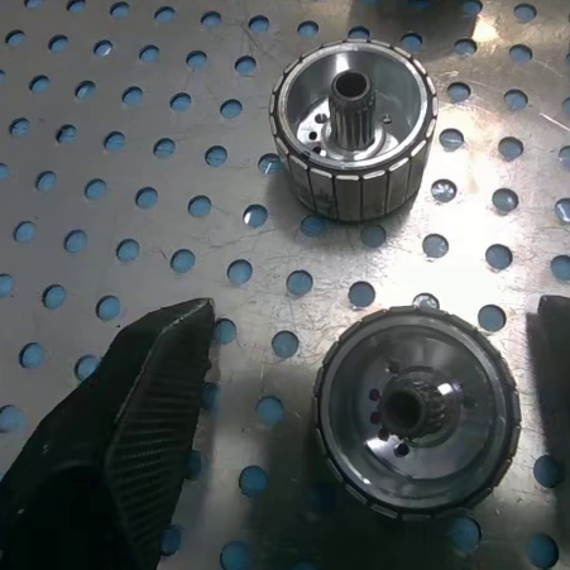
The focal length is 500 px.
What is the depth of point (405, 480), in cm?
8.3
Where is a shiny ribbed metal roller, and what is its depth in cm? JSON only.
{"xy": [354, 103], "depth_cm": 9.7}
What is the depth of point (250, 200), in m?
0.123
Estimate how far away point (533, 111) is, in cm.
12.6
